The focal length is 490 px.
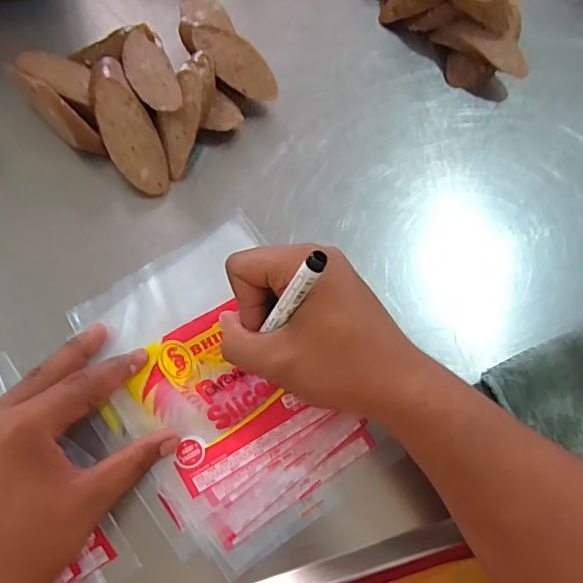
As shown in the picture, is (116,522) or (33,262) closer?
(116,522)

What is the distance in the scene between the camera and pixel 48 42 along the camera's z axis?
0.468 meters

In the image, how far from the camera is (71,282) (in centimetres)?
37.2

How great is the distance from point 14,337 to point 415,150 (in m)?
0.350

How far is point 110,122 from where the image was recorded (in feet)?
1.286

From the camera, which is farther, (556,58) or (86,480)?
(556,58)

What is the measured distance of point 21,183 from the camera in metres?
0.399

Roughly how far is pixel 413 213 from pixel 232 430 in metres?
0.227

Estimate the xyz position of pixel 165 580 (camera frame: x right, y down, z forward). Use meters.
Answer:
(-0.084, 0.191, 0.303)

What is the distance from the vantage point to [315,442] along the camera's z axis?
342mm

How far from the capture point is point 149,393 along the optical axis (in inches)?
13.52

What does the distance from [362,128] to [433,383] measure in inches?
9.60

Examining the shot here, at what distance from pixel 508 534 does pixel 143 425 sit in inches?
9.52

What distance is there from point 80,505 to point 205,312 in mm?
158

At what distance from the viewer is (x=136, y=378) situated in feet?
1.131

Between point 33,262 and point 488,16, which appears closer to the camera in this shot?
point 33,262

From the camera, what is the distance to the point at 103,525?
1.016ft

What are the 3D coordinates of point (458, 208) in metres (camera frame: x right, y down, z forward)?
(0.137, -0.065, 0.424)

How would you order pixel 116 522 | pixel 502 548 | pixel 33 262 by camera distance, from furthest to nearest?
pixel 33 262 > pixel 116 522 > pixel 502 548

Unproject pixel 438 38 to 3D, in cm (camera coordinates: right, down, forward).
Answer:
(13.0, -22.2, 47.8)

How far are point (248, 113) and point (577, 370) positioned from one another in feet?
1.071

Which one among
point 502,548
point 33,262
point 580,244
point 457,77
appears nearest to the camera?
point 502,548

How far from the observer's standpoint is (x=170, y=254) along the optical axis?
15.34 inches
